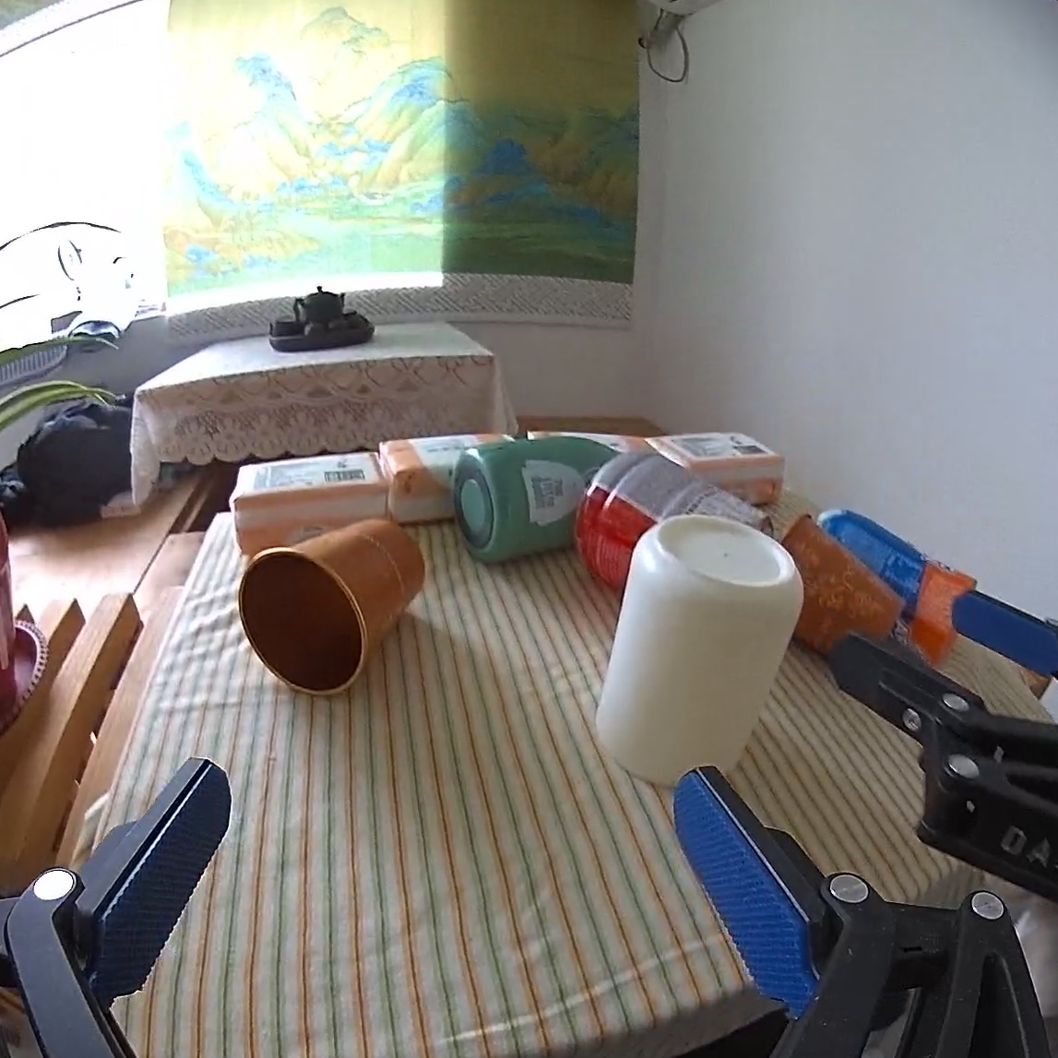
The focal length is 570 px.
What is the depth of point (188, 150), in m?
1.141
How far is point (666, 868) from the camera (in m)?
0.190
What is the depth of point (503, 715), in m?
0.263
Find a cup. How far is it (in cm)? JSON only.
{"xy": [714, 593], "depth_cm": 18.1}
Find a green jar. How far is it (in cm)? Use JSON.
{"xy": [519, 489], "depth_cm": 33.7}
